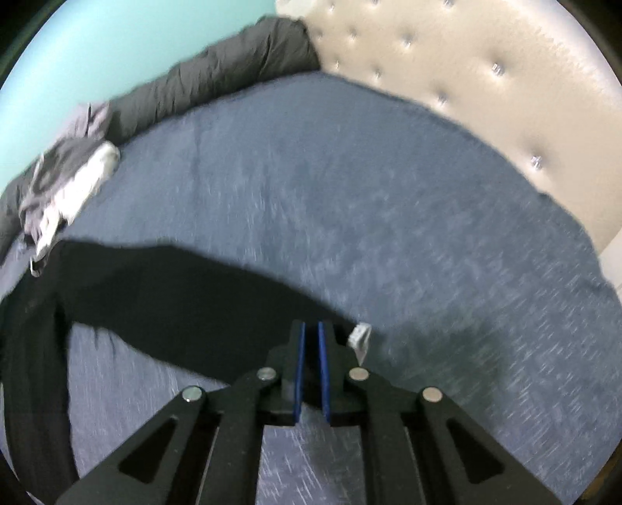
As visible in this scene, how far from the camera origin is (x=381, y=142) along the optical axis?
0.980 feet

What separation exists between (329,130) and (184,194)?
251 millimetres

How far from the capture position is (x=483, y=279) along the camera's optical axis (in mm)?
167

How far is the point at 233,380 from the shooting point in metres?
0.162

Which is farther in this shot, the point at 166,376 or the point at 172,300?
the point at 172,300

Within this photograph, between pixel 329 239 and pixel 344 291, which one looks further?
pixel 329 239

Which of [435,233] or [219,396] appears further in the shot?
[435,233]

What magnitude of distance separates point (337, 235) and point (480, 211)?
162mm

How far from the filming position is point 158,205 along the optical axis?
12.48 inches

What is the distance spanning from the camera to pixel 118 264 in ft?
0.778

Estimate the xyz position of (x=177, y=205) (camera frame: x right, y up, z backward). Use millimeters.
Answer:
(-195, 93, -306)

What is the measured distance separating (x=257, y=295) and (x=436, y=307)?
0.479ft

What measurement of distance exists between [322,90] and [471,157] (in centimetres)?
39.5

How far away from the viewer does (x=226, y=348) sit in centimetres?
17.5

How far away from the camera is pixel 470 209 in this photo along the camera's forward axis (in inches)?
8.17

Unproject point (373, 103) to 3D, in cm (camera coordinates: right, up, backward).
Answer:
(12.7, 32.7, -38.1)

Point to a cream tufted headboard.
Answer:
(467, 77)

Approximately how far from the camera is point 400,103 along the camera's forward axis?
1.196ft
